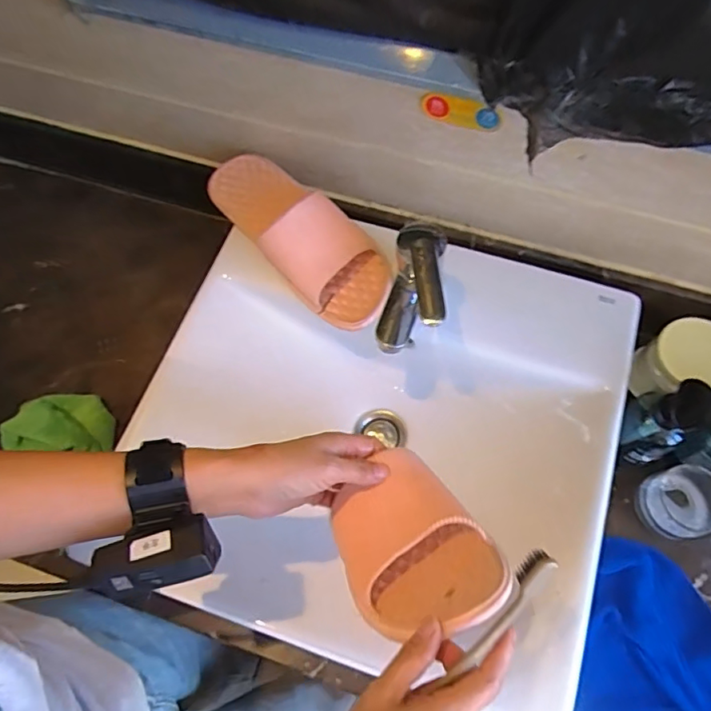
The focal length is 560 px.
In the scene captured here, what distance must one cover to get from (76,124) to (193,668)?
0.694 m

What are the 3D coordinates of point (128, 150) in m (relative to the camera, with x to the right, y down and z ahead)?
(-0.306, -0.277, 0.764)

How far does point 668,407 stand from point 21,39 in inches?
31.96

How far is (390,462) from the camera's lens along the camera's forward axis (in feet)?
1.395

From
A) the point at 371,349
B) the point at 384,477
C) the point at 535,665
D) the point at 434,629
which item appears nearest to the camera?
the point at 434,629

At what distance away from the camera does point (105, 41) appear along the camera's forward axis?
601 mm

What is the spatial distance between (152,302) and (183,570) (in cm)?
49.4

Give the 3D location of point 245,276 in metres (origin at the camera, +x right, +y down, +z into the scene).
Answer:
(-0.123, -0.089, 0.632)

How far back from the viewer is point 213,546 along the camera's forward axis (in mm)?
353

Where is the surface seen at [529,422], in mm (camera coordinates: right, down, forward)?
(180, 69, 567)

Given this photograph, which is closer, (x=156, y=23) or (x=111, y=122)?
(x=156, y=23)

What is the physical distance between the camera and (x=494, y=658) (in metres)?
0.325

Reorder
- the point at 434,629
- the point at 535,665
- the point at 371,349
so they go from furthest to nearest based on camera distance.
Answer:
the point at 371,349 > the point at 535,665 > the point at 434,629

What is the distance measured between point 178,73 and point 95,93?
15.4 cm

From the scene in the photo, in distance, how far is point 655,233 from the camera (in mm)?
581

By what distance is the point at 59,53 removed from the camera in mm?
647

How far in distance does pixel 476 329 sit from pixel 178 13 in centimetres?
41.5

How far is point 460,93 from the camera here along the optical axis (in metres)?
0.479

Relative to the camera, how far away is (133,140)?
743 millimetres

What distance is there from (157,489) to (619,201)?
504 millimetres

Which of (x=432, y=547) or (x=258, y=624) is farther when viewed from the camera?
(x=258, y=624)

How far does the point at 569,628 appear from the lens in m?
0.460

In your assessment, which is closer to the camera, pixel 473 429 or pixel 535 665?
pixel 535 665
